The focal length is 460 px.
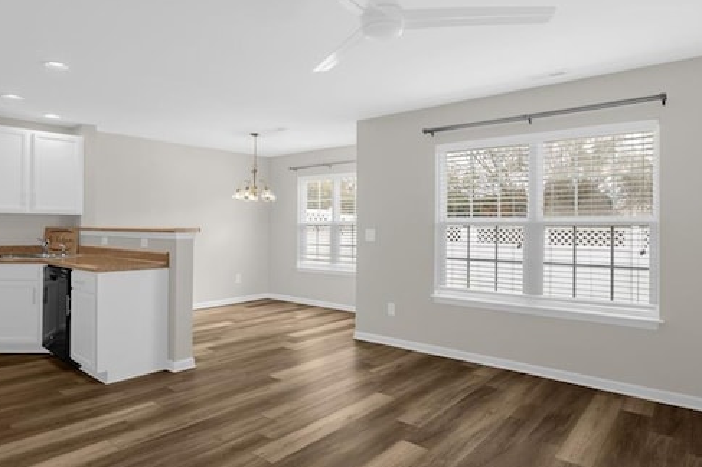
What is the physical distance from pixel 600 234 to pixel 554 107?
1.11 meters

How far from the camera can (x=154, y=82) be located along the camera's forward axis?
3.81m

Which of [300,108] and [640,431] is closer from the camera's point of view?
[640,431]

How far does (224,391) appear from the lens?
136 inches

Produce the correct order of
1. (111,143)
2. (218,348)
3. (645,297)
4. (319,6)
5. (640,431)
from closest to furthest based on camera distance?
(319,6)
(640,431)
(645,297)
(218,348)
(111,143)

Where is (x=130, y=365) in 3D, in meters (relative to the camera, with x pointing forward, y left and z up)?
(3.70, 1.82, -1.09)

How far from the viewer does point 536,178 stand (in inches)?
162

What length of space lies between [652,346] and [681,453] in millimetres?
992

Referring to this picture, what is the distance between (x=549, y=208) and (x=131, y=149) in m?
5.17

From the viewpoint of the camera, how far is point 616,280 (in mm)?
3752

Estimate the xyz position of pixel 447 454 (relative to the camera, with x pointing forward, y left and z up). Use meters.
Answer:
(2.61, -0.53, -1.23)

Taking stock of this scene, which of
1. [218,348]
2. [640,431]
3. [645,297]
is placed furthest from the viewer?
[218,348]

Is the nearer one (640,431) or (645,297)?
(640,431)

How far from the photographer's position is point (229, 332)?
532cm

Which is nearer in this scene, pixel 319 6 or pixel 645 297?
pixel 319 6

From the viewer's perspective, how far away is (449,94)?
13.9ft

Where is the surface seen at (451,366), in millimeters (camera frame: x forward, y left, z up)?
(4237, -904, -1207)

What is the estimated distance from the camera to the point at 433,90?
410 cm

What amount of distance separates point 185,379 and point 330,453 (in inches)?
65.6

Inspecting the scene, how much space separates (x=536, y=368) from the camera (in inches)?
160

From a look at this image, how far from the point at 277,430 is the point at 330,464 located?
515 millimetres

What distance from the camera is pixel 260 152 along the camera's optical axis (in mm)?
7393

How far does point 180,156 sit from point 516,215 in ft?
15.6
